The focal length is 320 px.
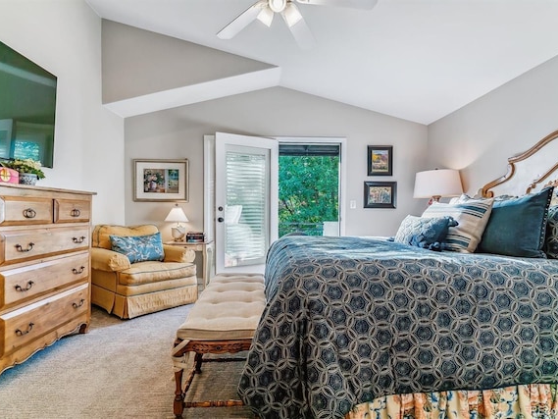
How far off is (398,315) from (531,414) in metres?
0.71

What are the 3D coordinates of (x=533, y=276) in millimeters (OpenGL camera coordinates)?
(1093, -286, -1381)

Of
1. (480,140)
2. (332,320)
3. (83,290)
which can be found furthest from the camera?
(480,140)

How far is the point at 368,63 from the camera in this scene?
334 cm

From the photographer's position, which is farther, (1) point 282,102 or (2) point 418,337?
(1) point 282,102

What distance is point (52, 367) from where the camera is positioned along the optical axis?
208 cm

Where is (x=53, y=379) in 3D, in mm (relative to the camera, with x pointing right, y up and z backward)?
(-1352, -1017, -1937)

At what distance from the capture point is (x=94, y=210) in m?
3.66

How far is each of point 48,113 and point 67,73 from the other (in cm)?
70

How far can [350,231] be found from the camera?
453 cm

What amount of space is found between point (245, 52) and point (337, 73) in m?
1.09

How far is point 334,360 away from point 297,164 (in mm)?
6244

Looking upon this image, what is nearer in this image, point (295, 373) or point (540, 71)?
point (295, 373)

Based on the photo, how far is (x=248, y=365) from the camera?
1.33 metres

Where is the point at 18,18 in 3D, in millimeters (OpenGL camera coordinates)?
(-2025, 1485, -2509)

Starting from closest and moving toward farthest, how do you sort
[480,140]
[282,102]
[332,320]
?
[332,320]
[480,140]
[282,102]

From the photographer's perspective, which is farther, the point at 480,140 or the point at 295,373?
the point at 480,140

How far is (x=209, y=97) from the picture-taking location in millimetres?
4365

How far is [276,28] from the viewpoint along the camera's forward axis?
10.2ft

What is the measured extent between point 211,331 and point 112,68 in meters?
3.62

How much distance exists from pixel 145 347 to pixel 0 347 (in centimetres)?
86

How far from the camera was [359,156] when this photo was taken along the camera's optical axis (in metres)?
4.55

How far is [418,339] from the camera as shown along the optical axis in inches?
51.8
